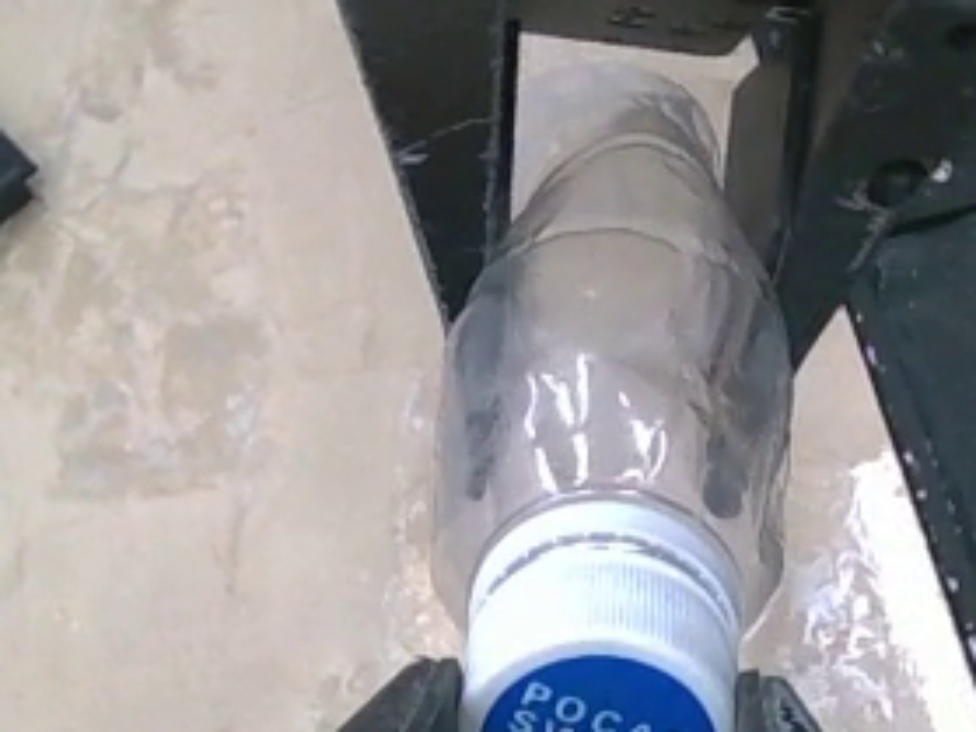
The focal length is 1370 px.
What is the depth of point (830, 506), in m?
0.468
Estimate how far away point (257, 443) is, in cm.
49.7
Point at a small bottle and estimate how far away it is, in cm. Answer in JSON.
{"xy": [617, 404], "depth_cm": 16.8}
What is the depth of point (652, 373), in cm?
17.2
